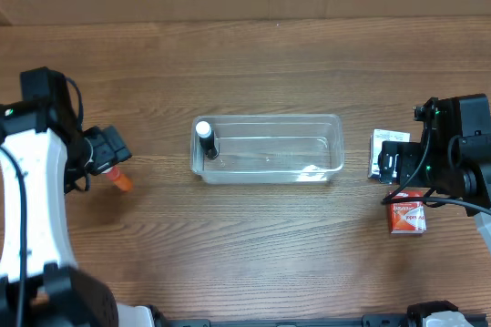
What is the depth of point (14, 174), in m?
0.46
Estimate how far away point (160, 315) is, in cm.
70.8
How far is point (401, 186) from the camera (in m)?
0.62
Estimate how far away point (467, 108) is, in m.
0.50
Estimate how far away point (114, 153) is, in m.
0.68
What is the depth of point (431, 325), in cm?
64.9
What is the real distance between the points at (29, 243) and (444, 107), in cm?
49.8
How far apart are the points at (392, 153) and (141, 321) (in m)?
0.47
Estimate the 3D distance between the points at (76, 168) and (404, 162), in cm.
49.9
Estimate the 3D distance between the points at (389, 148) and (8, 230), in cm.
50.9
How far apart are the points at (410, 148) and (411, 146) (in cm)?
0.3
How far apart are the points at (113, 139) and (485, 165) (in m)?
0.56
